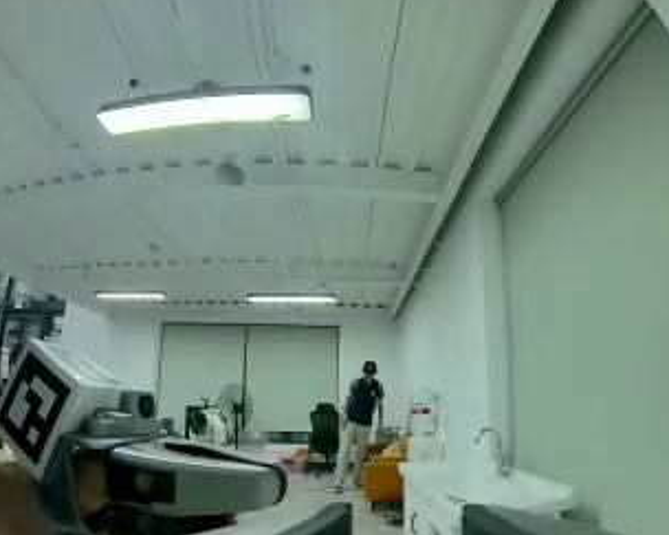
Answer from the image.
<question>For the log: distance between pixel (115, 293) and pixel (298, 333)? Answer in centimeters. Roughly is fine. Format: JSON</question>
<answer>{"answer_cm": 267}</answer>
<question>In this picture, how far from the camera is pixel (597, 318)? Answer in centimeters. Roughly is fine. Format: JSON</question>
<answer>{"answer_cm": 103}</answer>
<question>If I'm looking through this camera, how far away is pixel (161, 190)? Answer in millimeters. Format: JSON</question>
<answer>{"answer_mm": 2525}</answer>
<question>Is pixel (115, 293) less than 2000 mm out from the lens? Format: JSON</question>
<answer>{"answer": false}</answer>
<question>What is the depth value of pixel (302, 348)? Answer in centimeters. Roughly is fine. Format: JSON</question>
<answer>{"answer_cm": 516}</answer>
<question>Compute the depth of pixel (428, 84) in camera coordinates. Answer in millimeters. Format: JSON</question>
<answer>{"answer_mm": 1776}</answer>
